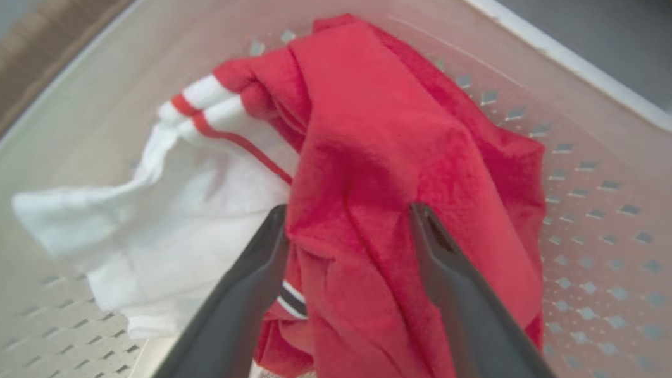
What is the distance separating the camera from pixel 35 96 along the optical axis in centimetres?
8.4

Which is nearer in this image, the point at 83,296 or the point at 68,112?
the point at 68,112

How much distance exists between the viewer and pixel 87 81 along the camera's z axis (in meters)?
0.090

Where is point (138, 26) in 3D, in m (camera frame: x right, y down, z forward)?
(-0.057, -0.047, 0.092)

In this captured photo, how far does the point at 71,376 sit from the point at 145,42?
16.2 cm

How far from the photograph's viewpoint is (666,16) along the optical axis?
0.242 meters

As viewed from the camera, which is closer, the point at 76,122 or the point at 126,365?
the point at 76,122

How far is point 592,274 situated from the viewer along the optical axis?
13.4 cm

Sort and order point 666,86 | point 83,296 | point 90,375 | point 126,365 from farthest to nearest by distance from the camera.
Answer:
point 666,86 → point 126,365 → point 90,375 → point 83,296

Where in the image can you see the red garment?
(387, 161)

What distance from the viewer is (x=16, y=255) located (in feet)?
0.334

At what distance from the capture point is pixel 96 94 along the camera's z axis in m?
0.094

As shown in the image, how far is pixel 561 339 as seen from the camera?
0.144 meters

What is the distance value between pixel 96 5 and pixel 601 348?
22.2 centimetres

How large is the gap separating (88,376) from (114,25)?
17.5 cm

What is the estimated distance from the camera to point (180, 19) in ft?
0.323

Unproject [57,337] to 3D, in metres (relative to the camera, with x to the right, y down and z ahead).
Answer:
(-0.119, 0.063, 0.134)

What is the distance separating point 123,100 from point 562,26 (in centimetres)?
31.9
